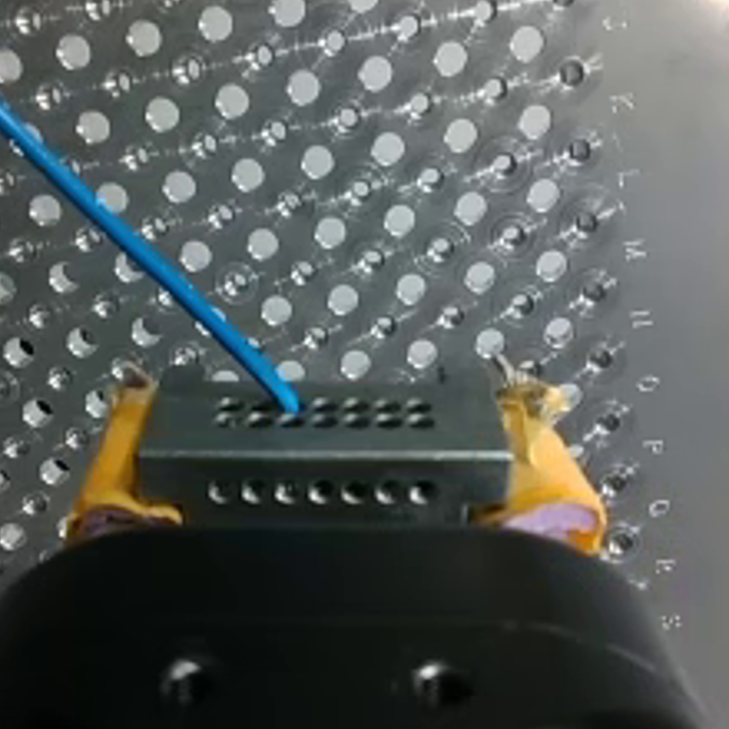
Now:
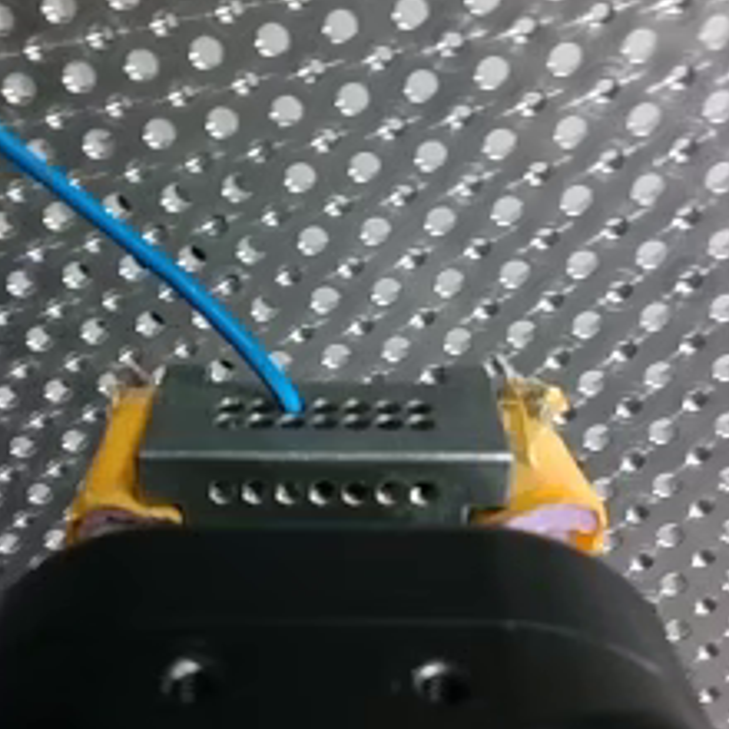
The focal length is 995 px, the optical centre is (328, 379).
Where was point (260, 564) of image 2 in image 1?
on the gripper
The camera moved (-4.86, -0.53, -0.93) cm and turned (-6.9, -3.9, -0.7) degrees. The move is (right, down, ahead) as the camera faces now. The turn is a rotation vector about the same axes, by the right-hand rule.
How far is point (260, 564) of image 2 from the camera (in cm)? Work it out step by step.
In image 1: it moves with the camera, so can't triangulate
Depth ~ 8.5 cm
